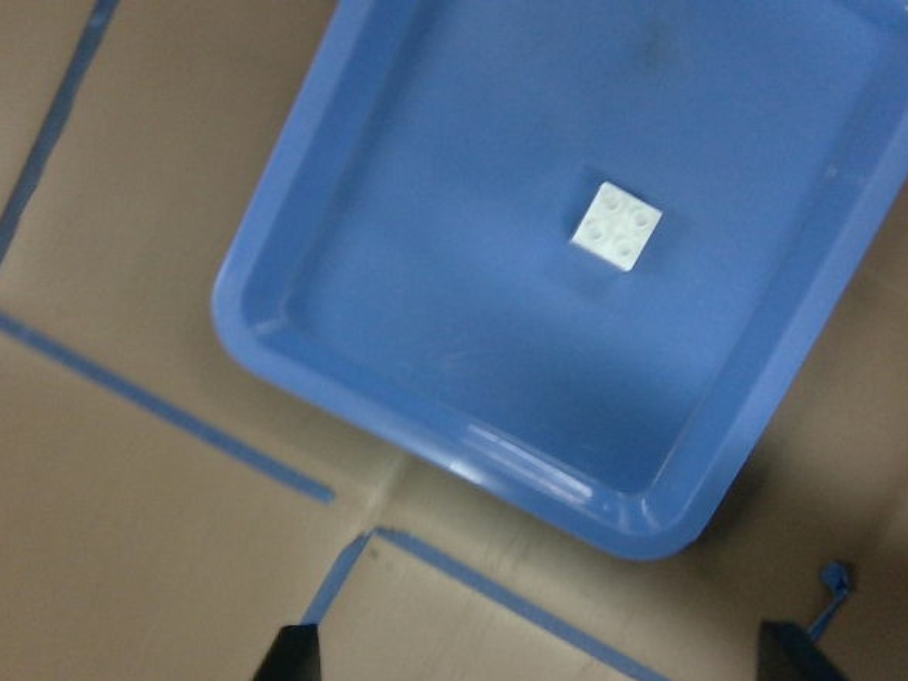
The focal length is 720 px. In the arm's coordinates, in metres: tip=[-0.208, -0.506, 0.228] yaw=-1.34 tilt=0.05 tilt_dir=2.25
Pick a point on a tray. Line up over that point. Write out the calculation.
Tray: at (409, 282)
Going straight down, the gripper lands at: (529, 424)
Error right in the image ≈ -0.064 m
Error up in the image ≈ 0.078 m
Image right, in the arm's axes = (cos(yaw), sin(yaw)) = (cos(-1.34), sin(-1.34)) = (0.229, -0.973)
Image up, in the arm's axes = (-sin(yaw), cos(yaw)) = (0.973, 0.229)
Move = error right × image right + error up × image up = -0.064 × (0.229, -0.973) + 0.078 × (0.973, 0.229) = (0.061, 0.080) m
Goal = tip + move = (-0.208, -0.506) + (0.061, 0.080) = (-0.147, -0.426) m
Length of the move = √(0.061² + 0.080²) = 0.101 m
Lined up before moving (within 0.02 m)? 0.101 ≥ 0.02, so no
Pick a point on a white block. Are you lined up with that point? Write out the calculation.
White block: at (614, 231)
Going straight down, the gripper lands at: (529, 424)
Error right in the image ≈ 0.046 m
Error up in the image ≈ 0.103 m
Image right, in the arm's axes = (cos(yaw), sin(yaw)) = (cos(-1.34), sin(-1.34)) = (0.229, -0.973)
Image up, in the arm's axes = (-sin(yaw), cos(yaw)) = (0.973, 0.229)
Move = error right × image right + error up × image up = 0.046 × (0.229, -0.973) + 0.103 × (0.973, 0.229) = (0.111, -0.021) m
Goal = tip + move = (-0.208, -0.506) + (0.111, -0.021) = (-0.097, -0.527) m
Length of the move = √(0.111² + (-0.021)²) = 0.113 m
Lined up (within 0.02 m)? 0.113 ≥ 0.02, so no
